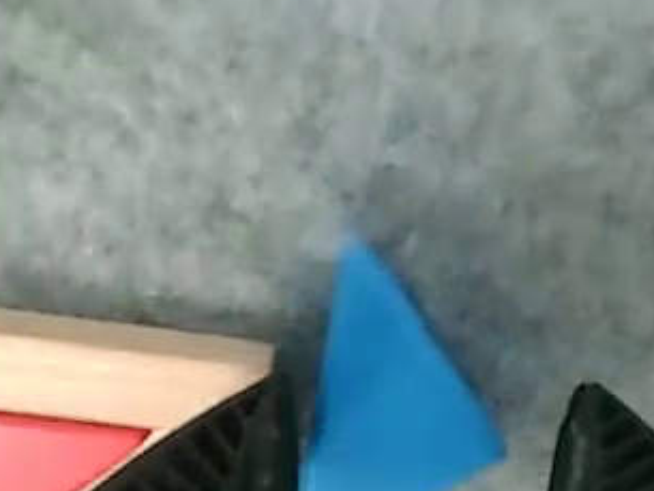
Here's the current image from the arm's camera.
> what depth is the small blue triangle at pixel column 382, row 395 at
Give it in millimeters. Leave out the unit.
120
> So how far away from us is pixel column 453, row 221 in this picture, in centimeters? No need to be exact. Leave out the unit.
12
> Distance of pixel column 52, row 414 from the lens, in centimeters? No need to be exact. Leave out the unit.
12
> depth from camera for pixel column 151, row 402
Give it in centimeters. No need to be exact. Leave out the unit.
12
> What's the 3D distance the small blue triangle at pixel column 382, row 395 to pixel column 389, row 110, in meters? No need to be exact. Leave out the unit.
0.04
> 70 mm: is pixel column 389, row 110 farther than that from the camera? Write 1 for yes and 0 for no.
1
